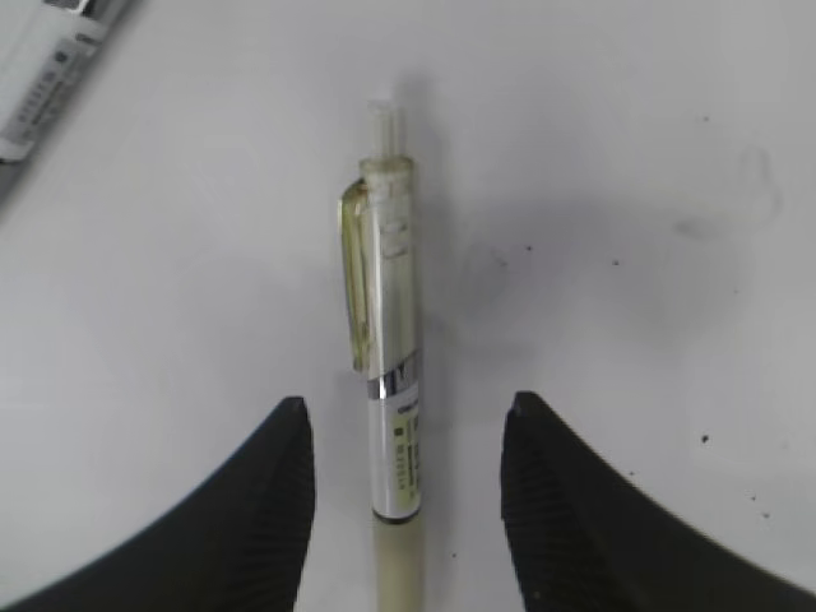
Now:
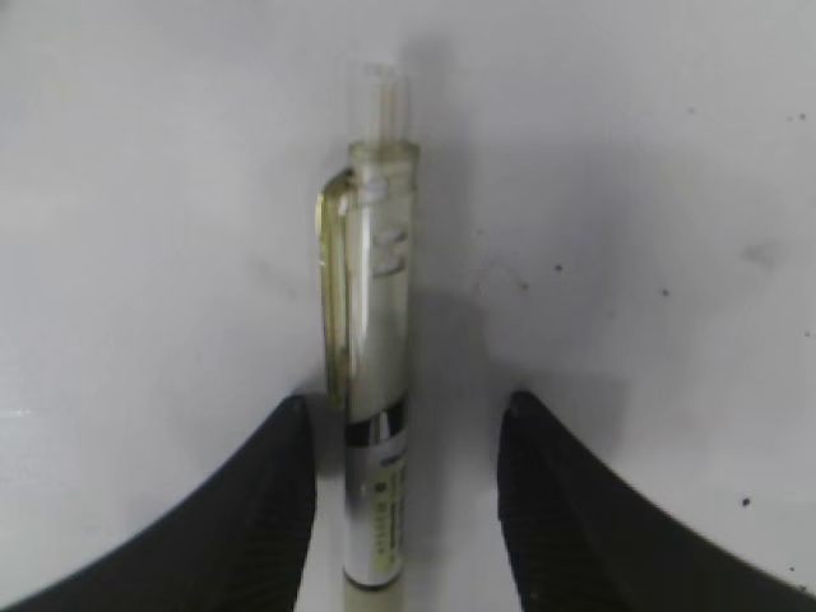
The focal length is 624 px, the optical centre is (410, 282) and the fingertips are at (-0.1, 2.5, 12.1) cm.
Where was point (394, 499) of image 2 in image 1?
[410, 442]
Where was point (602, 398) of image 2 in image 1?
[570, 349]
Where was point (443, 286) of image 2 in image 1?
[438, 267]
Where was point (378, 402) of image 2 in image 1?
[393, 360]
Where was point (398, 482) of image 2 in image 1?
[412, 428]
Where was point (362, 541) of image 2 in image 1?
[386, 478]
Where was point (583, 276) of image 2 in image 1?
[548, 253]
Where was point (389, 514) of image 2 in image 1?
[407, 455]
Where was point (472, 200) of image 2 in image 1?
[456, 198]
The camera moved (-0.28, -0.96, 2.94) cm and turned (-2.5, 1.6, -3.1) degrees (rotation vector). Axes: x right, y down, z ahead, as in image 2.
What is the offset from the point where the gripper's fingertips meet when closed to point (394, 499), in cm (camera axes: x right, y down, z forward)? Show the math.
In image 1: (410, 442)
Lens distortion: small
With the camera's turn undone = (410, 442) rotated by (2.5, -1.6, 3.1) degrees = (385, 413)
Parallax in y = 413 - 499 = -86 px
Pixels from centre = 413 - 282 = 131 px
Depth = (focal length · move down - pixels from centre · move ahead) / parallax = (624 · (-0.96) - 131 · 2.94) / (-86) = (-599.04 - 385.14) / (-86) = -984.18 / (-86) = 11.4 cm
Right of the camera = (x - centre x) · depth / focal length = (394 - 410) · 11.4 / 624 = -0.3 cm
Down from the camera = (y - centre y) · depth / focal length = (499 - 282) · 11.4 / 624 = 4.0 cm
From the fingertips = (right, down, depth) - fingertips = (-0.3, 4.0, 11.4) - (-0.1, 2.5, 12.1) = (-0.2, 1.5, -0.7) cm
Between the fingers? yes
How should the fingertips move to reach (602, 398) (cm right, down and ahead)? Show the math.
In image 1: (570, 349)
Lens distortion: small
With the camera's turn undone = (570, 349) rotated by (2.5, -1.6, 3.1) degrees = (548, 329)
Parallax in y = 329 - 398 = -69 px
Pixels from centre = 329 - 282 = 47 px
Depth = (focal length · move down - pixels from centre · move ahead) / parallax = (624 · (-0.96) - 47 · 2.94) / (-69) = (-599.04 - 138.18) / (-69) = -737.22 / (-69) = 10.7 cm
Right of the camera = (x - centre x) · depth / focal length = (602 - 410) · 10.7 / 624 = 3.3 cm
Down from the camera = (y - centre y) · depth / focal length = (398 - 282) · 10.7 / 624 = 2.0 cm
From the fingertips = (right, down, depth) - fingertips = (3.3, 2.0, 10.7) - (-0.1, 2.5, 12.1) = (3.4, -0.5, -1.4) cm
Between the fingers? maybe
